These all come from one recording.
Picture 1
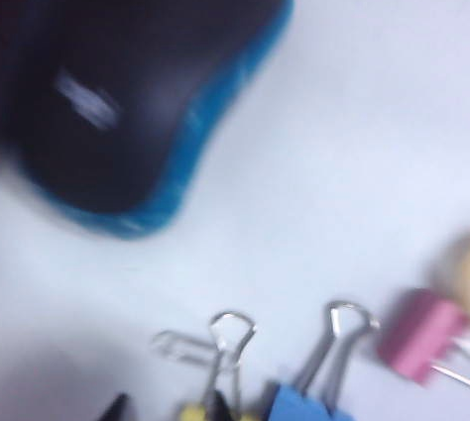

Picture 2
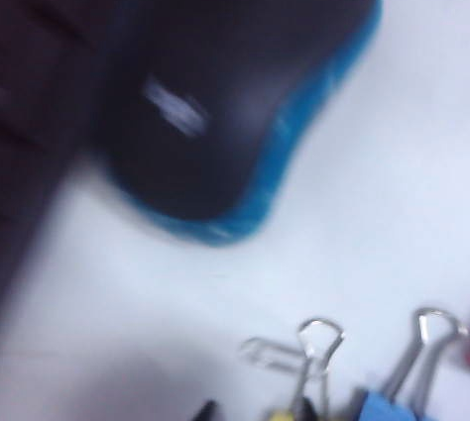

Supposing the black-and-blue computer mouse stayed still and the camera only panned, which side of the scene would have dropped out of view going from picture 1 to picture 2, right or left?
right
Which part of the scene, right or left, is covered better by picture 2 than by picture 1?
left
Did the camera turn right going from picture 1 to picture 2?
no
